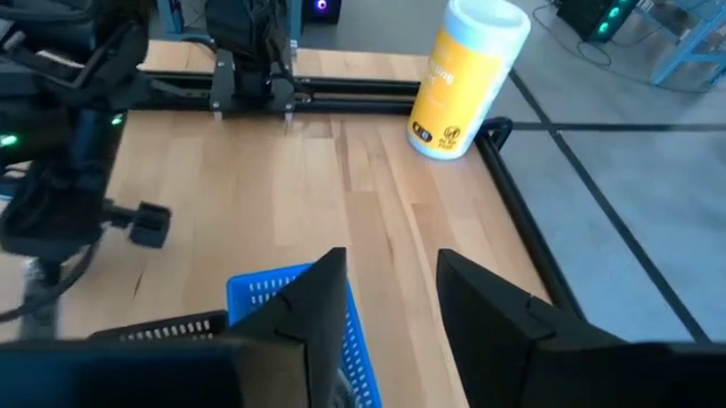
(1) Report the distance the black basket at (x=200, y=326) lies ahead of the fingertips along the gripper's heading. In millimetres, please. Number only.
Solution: 179
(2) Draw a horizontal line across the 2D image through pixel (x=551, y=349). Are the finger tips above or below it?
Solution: above
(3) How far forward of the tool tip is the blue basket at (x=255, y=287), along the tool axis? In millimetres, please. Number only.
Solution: 214
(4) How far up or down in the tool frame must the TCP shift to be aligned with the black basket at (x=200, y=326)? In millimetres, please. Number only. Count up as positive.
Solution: -169
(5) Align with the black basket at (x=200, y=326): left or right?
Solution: left
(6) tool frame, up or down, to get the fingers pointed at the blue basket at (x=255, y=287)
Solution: down
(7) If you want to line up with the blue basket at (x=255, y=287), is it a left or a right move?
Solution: left
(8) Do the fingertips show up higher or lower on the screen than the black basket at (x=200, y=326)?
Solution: higher
